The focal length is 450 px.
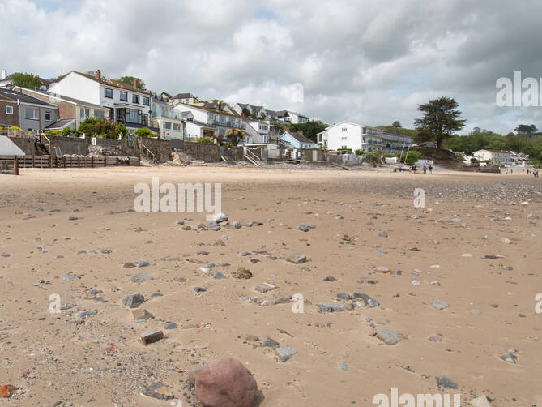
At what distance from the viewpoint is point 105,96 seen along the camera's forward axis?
228ft

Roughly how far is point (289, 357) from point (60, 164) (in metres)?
38.2

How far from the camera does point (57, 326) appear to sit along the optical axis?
4.54 meters

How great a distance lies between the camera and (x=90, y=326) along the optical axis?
4634 millimetres

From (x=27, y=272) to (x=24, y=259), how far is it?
90 cm

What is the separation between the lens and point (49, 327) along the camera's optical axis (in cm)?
447

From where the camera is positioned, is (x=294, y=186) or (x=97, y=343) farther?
(x=294, y=186)

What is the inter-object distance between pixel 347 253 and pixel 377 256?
21.3 inches

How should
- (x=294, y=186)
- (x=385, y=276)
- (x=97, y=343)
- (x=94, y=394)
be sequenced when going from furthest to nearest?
(x=294, y=186)
(x=385, y=276)
(x=97, y=343)
(x=94, y=394)

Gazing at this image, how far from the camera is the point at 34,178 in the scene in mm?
25100

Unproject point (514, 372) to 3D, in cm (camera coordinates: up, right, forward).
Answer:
(-158, 217, 462)

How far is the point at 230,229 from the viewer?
10.7 meters

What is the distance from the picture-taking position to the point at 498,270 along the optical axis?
8560 mm

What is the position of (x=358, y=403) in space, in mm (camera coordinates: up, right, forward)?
(-1611, 671, 3746)

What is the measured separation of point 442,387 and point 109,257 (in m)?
5.52

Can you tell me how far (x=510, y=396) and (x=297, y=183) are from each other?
30.5m

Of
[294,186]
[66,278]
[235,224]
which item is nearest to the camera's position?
[66,278]

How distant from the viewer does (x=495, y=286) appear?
298 inches

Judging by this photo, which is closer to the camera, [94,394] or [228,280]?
[94,394]

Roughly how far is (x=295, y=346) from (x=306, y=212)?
10.3 meters

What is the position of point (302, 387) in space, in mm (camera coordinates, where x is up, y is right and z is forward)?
(-1572, 246, 3894)

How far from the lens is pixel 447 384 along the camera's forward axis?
165 inches

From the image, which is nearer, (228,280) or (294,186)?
(228,280)
